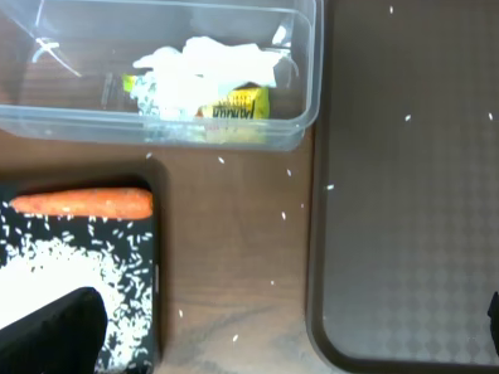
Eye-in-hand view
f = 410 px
the carrot located at (115, 203) approach-axis distance ahead of gripper:
239 mm
the carrot located at (115, 203) lateral side relative to the gripper:
left
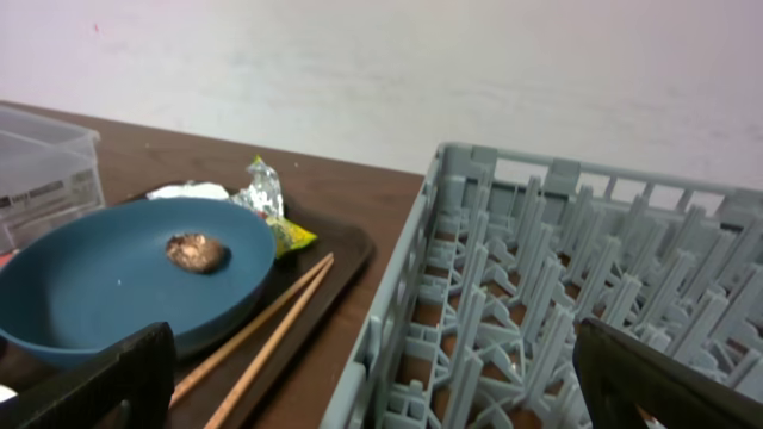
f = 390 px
the blue plate located at (93, 284) approach-axis distance ahead of gripper:
208 mm
the blue plate located at (93, 284) lateral side relative to the gripper:
left
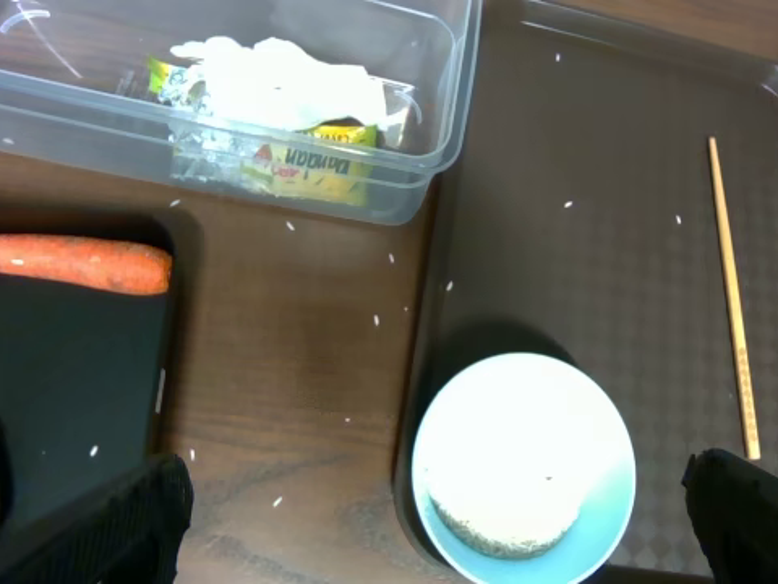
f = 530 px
the bowl located at (522, 422) approach-axis distance ahead of gripper:
172 mm
the carrot located at (119, 266) lateral side relative to the gripper:
left
